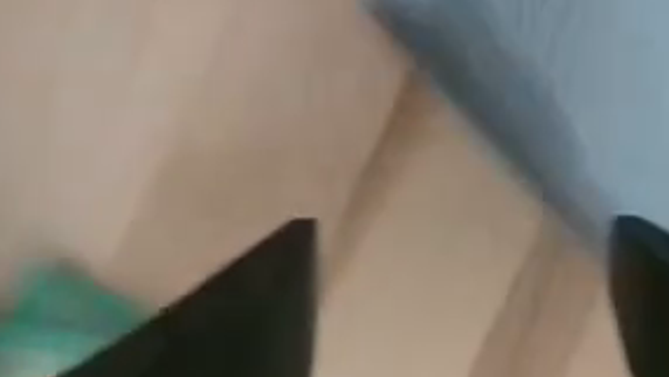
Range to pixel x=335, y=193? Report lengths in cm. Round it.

approx. 19 cm

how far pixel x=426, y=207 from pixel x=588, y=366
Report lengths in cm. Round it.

approx. 6 cm

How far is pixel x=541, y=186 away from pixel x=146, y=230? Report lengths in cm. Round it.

approx. 10 cm

